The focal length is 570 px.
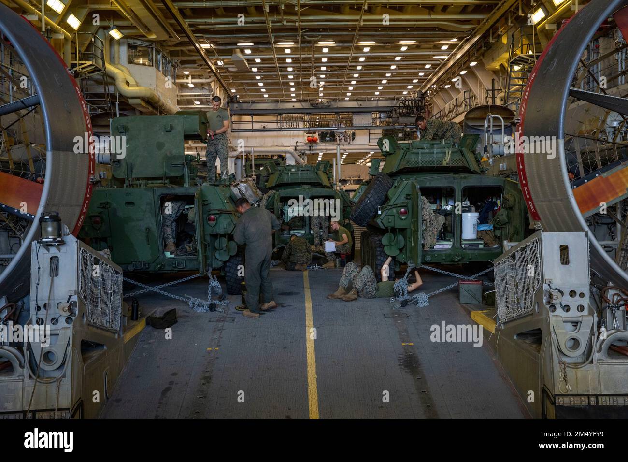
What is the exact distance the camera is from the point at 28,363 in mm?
4297

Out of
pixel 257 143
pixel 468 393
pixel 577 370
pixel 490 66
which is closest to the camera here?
pixel 577 370

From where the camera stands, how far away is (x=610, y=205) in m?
5.40

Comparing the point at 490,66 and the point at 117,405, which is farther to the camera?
the point at 490,66

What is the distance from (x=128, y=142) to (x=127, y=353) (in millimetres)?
4297

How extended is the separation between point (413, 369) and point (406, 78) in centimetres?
2021

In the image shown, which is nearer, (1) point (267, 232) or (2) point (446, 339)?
(2) point (446, 339)

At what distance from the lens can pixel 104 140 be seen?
924cm

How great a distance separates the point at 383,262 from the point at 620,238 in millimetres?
3195

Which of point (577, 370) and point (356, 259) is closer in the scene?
point (577, 370)

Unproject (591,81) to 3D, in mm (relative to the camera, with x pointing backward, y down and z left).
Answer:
(-11961, -3121, -5802)

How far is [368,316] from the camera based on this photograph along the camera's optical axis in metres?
6.95

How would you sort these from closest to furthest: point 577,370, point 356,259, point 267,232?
point 577,370 → point 267,232 → point 356,259

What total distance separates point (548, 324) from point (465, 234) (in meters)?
4.38

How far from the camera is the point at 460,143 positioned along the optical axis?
30.6 feet

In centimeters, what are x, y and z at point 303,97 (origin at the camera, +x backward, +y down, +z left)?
(-2775, -647, 53)

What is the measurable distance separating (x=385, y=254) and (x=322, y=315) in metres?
1.85

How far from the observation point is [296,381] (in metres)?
5.27

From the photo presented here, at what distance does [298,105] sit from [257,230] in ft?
71.1

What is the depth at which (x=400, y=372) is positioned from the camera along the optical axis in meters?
5.45

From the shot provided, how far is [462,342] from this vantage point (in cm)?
604

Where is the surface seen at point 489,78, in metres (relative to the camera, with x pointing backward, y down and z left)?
(-19.53, -5.23, -5.99)

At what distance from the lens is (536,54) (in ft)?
46.1
